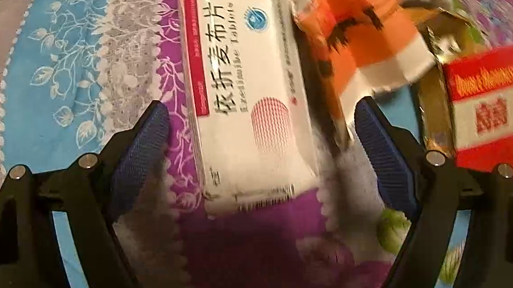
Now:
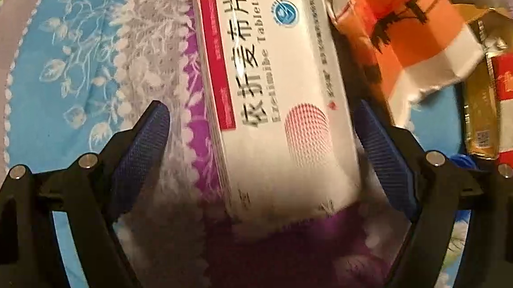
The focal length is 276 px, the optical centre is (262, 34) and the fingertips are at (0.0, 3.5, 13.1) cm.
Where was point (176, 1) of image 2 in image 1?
[150, 12]
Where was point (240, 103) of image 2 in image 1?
[213, 94]
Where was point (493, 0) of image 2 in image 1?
[449, 4]
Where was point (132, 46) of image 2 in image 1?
[112, 52]
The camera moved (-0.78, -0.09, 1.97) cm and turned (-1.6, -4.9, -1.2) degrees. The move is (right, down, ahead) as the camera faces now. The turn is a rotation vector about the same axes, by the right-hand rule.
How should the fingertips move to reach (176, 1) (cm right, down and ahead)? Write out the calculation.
In image 1: (150, 12)
Lens distortion: small
Without the rotation = (150, 12) rotated by (1.6, 4.9, 1.2) degrees = (177, 3)
Shift in y = 3 - 1 = 2 px, too small to triangulate
Depth by eye: about 15.6 cm
Right of the camera = (x - centre x) * depth / focal length = (176 - 262) * 15.6 / 276 = -4.9 cm
Down from the camera = (y - centre y) * depth / focal length = (1 - 34) * 15.6 / 276 = -1.9 cm
Offset = (right, down, depth) - fingertips = (-4.9, -1.9, 15.6) - (0.0, 3.5, 13.1) = (-4.9, -5.4, 2.5) cm
Between the fingers? no
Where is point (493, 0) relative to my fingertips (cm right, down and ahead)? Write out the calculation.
In image 1: (449, 4)
Lens distortion: too large to triangulate
Depth by eye: about 15.6 cm
Right of the camera: about 17.9 cm
Down from the camera: about -2.6 cm
Offset = (right, down, depth) - fingertips = (17.9, -2.6, 15.6) - (0.0, 3.5, 13.1) = (17.9, -6.1, 2.5) cm
Between the fingers? no
